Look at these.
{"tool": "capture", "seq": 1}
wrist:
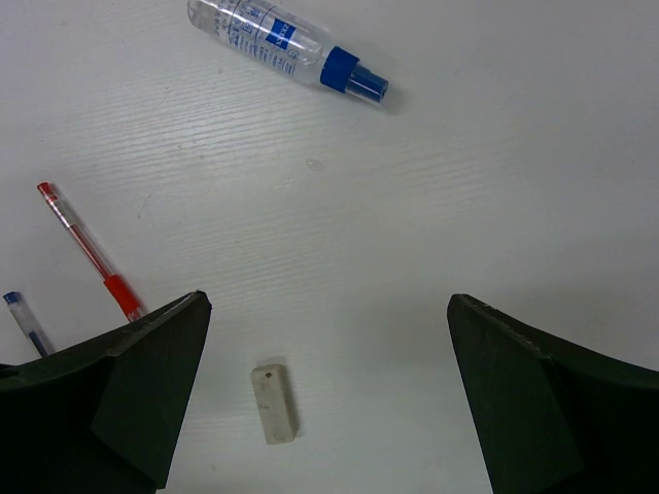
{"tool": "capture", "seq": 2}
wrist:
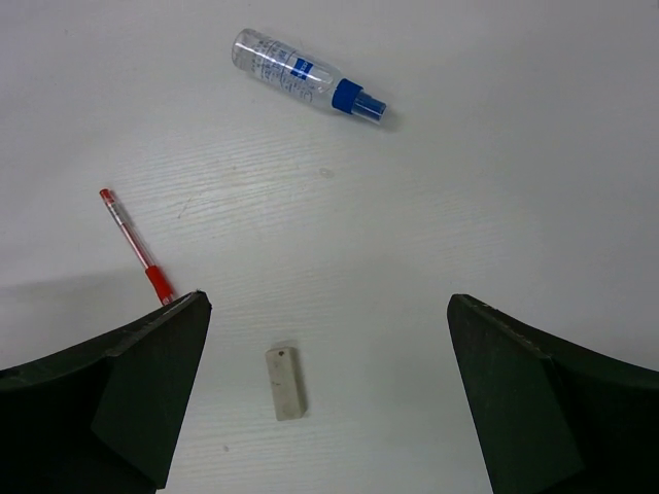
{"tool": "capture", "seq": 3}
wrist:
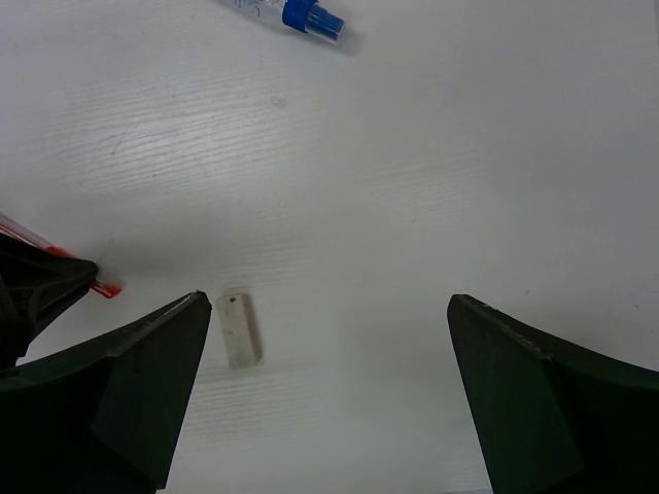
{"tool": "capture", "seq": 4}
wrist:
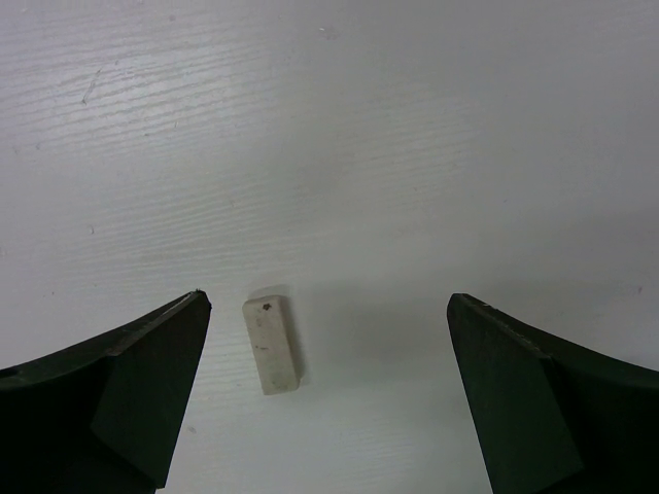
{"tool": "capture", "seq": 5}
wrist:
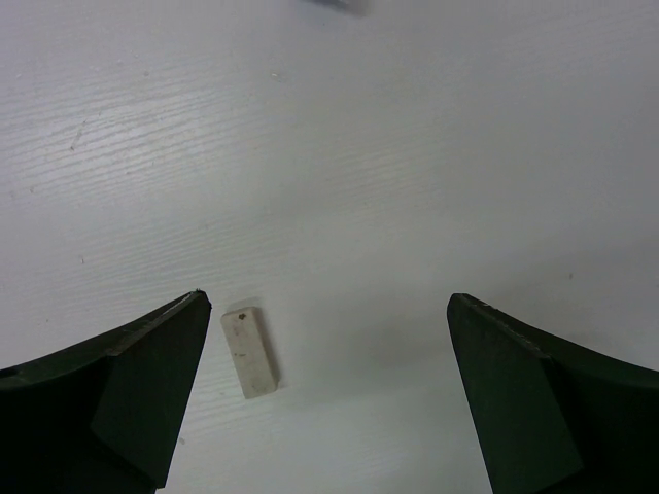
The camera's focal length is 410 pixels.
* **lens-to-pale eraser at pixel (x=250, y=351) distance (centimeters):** 24.3
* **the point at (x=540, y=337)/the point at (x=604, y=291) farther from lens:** point at (x=604, y=291)
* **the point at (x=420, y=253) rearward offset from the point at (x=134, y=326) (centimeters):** 14.1
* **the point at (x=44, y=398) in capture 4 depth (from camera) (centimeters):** 6.7
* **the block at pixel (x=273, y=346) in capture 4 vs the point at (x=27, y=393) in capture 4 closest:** point at (x=27, y=393) in capture 4
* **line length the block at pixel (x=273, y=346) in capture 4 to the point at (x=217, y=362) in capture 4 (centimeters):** 3.8
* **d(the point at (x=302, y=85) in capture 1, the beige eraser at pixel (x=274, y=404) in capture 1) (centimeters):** 21.3
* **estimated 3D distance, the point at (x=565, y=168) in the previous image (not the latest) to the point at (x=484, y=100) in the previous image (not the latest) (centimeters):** 5.6
